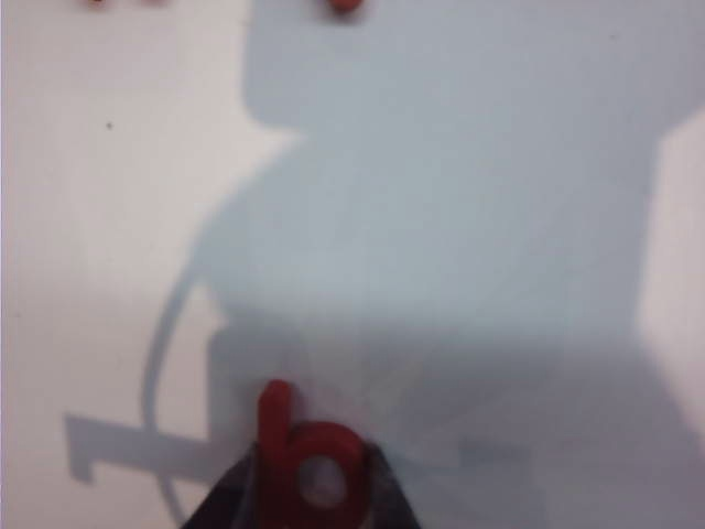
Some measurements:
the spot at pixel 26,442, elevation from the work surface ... 0.0 centimetres
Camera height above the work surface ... 8.7 centimetres
